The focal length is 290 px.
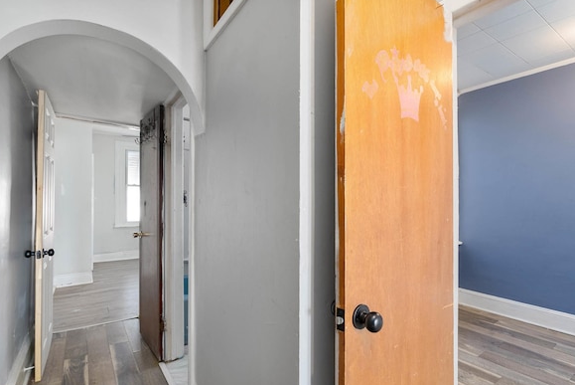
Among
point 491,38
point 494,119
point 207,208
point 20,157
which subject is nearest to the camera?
point 207,208

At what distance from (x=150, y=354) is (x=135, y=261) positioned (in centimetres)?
384

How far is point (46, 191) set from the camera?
221cm

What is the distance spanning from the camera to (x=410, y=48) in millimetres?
1049

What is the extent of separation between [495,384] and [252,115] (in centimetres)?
245

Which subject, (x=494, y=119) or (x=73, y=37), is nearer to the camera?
(x=73, y=37)

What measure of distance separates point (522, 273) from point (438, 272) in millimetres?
2755

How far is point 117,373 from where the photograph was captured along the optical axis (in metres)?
2.16

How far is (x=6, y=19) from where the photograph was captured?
1.17 meters

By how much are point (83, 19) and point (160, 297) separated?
1983 millimetres

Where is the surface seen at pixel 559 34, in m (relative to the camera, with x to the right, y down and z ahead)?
(2.19, -1.27, 2.47)

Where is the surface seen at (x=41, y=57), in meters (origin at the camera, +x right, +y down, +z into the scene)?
(-1.56, -0.86, 1.81)

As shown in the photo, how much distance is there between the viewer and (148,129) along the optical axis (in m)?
2.72

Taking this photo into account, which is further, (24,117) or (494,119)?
(494,119)

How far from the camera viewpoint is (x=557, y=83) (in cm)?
293

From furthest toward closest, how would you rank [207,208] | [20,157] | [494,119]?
[494,119] → [20,157] → [207,208]

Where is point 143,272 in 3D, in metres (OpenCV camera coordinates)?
(-1.40, 0.77, 2.77)

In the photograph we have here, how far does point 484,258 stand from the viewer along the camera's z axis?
11.1ft

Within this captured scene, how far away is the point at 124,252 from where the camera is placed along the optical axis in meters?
5.90

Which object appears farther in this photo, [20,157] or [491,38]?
[491,38]

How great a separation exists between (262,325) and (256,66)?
40.4 inches

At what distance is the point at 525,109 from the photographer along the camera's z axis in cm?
311

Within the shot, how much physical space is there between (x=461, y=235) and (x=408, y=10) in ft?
10.6
